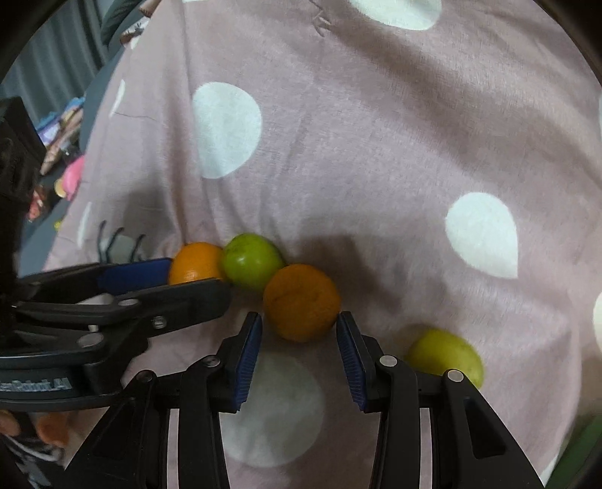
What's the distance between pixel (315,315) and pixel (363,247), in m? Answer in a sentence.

That's roughly 0.042 m.

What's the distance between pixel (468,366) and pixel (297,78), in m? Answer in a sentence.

That's roughly 0.196 m.

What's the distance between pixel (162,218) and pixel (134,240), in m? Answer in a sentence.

That's roughly 0.039 m.

